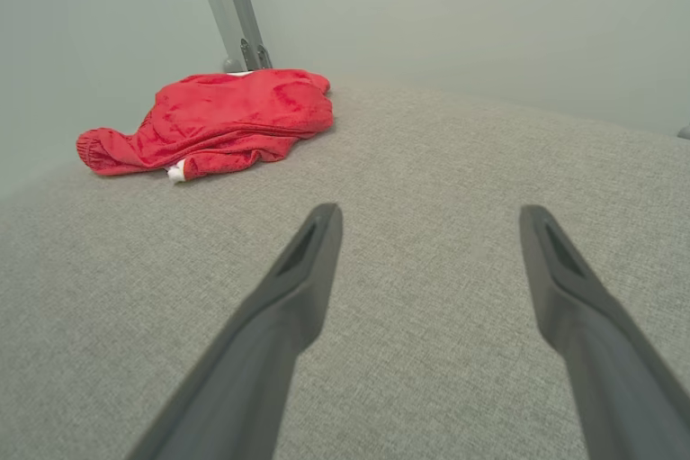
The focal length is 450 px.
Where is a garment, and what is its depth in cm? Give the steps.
Location: (211, 120)
Edges: (77, 147), (331, 103)
Size in the image = sqrt((331 - 77)**2 + (147 - 103)**2) = 258 px
Physical size ~ 23.2 cm
Depth = focal length * physical size / size in the image = 450 * 23.2 / 258 = 40.5 cm
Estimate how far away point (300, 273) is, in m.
0.084
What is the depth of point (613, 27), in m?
0.618
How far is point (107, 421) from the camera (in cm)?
21.5
